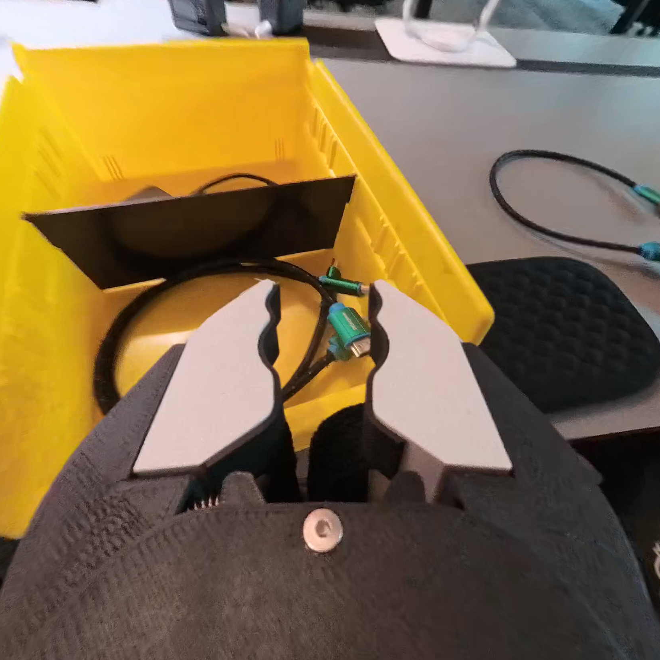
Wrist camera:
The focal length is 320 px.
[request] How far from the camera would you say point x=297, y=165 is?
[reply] 32.4cm.
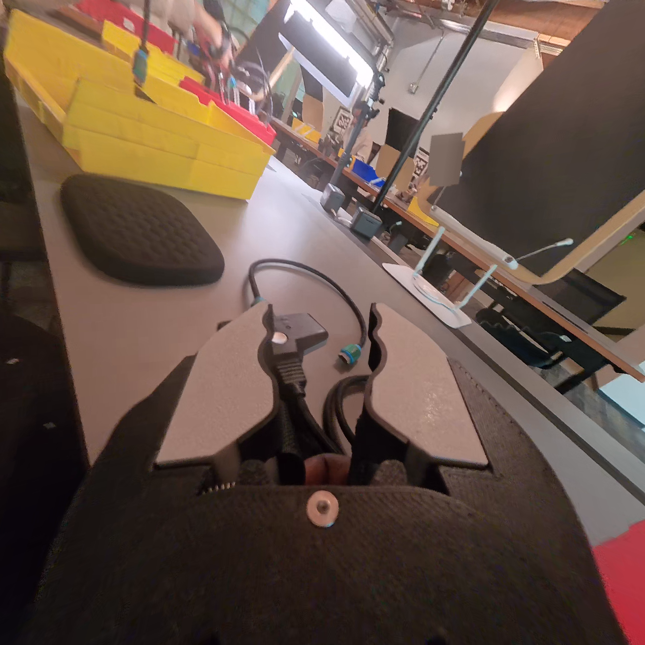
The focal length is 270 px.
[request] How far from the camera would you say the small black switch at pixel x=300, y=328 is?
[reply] 23.5cm.
